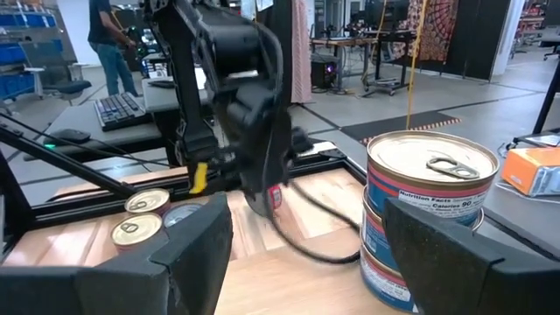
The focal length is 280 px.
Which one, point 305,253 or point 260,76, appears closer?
point 260,76

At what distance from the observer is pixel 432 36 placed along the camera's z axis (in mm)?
5326

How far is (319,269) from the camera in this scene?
458 millimetres

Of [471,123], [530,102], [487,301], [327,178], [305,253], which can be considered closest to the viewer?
[487,301]

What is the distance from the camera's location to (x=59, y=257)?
0.505 m

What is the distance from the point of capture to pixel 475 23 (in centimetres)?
473.1

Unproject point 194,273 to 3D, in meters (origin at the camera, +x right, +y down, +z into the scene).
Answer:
(-0.024, 0.031, 0.076)

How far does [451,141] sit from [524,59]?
7.556 meters

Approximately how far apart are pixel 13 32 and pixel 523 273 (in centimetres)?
603.2

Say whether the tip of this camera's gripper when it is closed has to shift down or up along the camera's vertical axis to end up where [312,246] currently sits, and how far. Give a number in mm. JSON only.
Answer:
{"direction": "down", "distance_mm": 139}

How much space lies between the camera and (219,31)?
335 mm

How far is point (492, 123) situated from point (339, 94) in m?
2.194

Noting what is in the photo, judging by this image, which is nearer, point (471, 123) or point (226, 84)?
point (226, 84)

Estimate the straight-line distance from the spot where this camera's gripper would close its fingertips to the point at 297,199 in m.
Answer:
0.539

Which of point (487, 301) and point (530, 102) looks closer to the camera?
point (487, 301)

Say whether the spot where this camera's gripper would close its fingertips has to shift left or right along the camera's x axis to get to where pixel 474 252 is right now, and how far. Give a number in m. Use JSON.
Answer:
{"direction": "right", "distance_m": 0.032}

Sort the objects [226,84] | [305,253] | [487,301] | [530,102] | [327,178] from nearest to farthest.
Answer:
[487,301]
[226,84]
[305,253]
[327,178]
[530,102]

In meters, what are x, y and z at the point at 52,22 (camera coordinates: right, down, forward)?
(-3.835, -2.256, 4.657)

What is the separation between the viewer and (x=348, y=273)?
1.466ft

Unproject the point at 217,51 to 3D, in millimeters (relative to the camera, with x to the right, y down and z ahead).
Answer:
(-77, -124, 328)

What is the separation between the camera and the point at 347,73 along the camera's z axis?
17.983 ft

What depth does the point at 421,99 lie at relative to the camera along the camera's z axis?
4293mm

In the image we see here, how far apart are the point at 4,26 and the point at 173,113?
528.2 centimetres

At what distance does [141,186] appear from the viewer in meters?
0.668

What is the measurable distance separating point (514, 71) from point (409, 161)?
6911 mm

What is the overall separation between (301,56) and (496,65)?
358.3 cm

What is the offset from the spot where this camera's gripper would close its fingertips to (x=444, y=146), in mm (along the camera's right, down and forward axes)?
(109, -27, 102)
